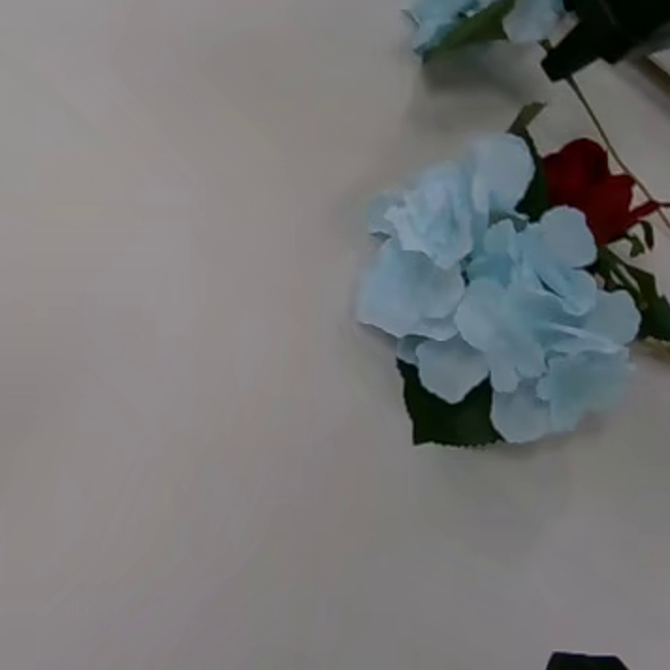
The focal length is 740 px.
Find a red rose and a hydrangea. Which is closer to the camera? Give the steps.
Red rose: at (584, 174), depth ≈ 44.8 cm
Hydrangea: at (458, 283), depth ≈ 37.1 cm
Depths: 37.1 < 44.8
Answer: hydrangea
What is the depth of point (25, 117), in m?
0.394
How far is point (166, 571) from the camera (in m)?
0.296
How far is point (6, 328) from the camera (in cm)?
32.7
